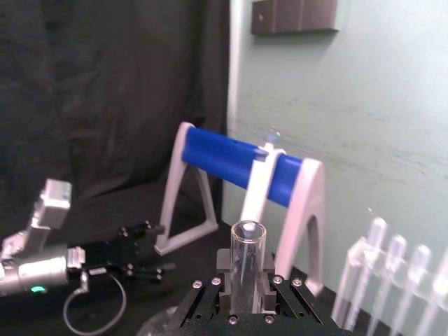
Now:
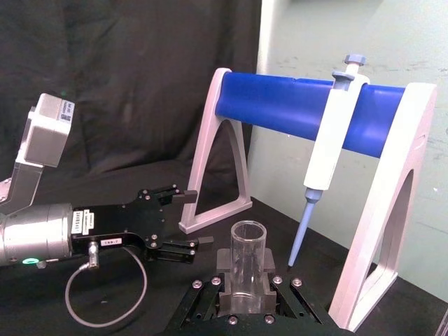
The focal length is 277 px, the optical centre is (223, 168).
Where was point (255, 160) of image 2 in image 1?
hidden
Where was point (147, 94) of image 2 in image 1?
[128, 129]
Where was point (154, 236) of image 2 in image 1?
[130, 266]
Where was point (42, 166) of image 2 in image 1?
[49, 228]
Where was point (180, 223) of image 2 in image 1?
[155, 246]
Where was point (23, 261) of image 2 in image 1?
[31, 289]
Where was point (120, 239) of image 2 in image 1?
[104, 268]
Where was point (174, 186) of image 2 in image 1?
[147, 222]
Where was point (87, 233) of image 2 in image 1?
[79, 266]
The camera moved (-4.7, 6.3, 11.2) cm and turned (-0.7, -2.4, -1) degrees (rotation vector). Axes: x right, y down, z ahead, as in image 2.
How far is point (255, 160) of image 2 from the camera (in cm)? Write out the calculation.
In image 1: hidden, so can't triangulate
Estimated depth ≈ 103.6 cm
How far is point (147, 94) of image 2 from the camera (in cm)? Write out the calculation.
In image 1: (128, 129)
Lens distortion: small
With the camera's turn undone = (128, 129) rotated by (0.7, 2.4, 1) degrees = (141, 125)
Shift in y = 125 - 94 = 31 px
Pixels from centre = 125 - 168 = -43 px
Depth = (focal length * move down - pixels from centre * move ahead) / shift = (277 * 6.3 - (-43) * 11.2) / 31 = (1745.1 - (-481.6)) / 31 = 2226.7 / 31 = 71.8 cm
